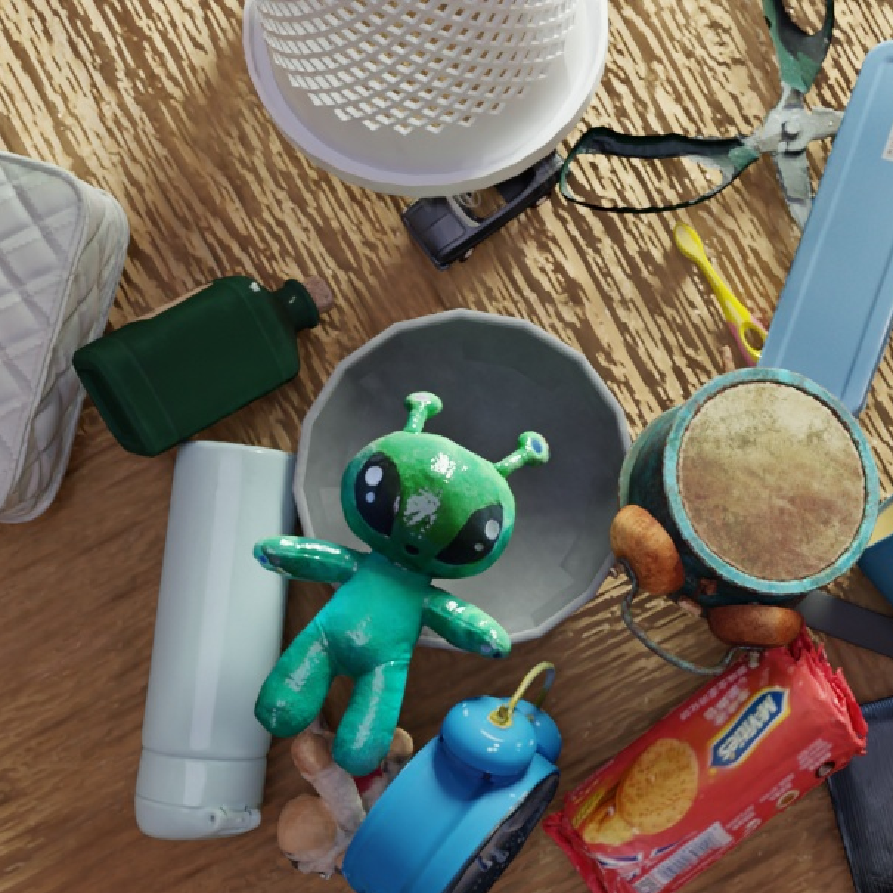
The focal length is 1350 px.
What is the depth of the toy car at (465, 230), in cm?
73.4
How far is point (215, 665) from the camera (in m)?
0.677
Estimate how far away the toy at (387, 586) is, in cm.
66.7
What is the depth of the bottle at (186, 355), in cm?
70.6
